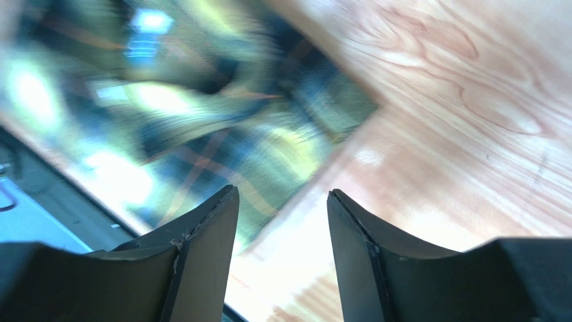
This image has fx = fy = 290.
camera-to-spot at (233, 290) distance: 35.6 cm
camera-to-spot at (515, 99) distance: 14.9 cm
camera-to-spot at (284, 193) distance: 24.5 cm
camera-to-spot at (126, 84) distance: 26.3 cm
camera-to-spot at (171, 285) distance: 6.4 cm
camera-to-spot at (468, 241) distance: 19.4 cm
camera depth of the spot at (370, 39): 16.6 cm
